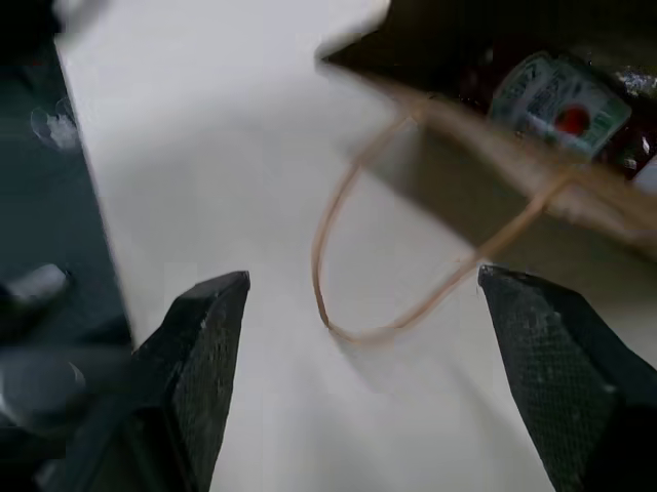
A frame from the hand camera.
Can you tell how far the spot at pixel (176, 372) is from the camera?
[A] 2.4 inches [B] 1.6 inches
[A]
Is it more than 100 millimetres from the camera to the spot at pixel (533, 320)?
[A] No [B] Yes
[A]
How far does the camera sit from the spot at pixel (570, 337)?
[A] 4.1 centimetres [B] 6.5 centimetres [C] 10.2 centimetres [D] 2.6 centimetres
[B]
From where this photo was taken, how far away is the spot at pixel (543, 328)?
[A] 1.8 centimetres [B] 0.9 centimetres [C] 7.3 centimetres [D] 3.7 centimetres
[C]
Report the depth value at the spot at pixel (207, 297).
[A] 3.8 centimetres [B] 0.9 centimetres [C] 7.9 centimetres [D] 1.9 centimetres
[C]
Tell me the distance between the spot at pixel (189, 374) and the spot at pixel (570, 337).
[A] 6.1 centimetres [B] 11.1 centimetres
[A]
